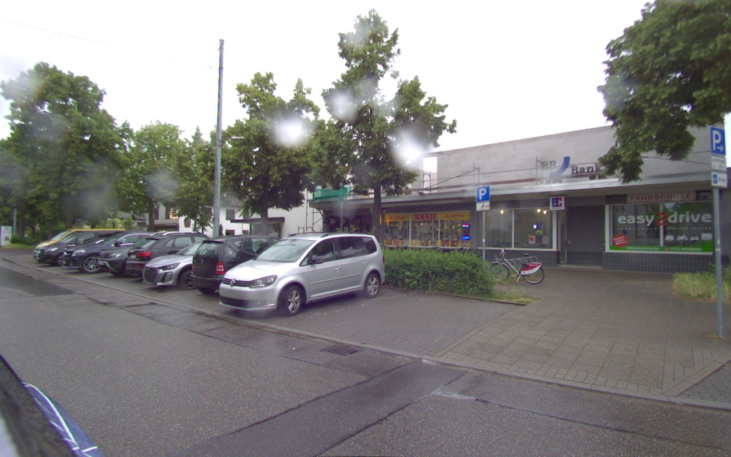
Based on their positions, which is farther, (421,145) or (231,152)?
(231,152)

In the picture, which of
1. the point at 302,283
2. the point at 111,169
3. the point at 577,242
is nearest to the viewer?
the point at 302,283

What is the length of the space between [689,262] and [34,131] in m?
37.7

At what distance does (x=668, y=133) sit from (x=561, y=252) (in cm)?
961

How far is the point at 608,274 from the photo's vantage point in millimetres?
15109

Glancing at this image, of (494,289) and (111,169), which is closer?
(494,289)

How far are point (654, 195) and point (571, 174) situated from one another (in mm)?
3222

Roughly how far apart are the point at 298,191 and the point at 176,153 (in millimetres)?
12369

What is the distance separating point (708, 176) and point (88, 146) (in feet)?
119

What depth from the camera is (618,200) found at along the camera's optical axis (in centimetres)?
1682

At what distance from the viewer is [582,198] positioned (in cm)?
1767

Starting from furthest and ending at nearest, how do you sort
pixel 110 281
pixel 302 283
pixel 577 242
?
pixel 577 242
pixel 110 281
pixel 302 283

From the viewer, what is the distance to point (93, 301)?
9349mm

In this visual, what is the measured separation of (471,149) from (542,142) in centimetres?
368

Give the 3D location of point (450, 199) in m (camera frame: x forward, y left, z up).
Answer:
(20.74, -4.98, 1.48)

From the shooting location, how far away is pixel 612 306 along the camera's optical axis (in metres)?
8.33

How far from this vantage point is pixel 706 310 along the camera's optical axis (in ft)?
25.6

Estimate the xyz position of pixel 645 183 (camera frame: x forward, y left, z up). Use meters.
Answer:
(15.04, -11.29, 1.67)

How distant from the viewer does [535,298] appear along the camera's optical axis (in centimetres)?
949

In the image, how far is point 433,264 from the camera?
10.5 metres

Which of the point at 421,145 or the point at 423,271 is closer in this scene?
the point at 423,271

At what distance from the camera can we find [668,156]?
1546cm

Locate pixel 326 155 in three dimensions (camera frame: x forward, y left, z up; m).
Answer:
(15.94, 1.42, 2.90)
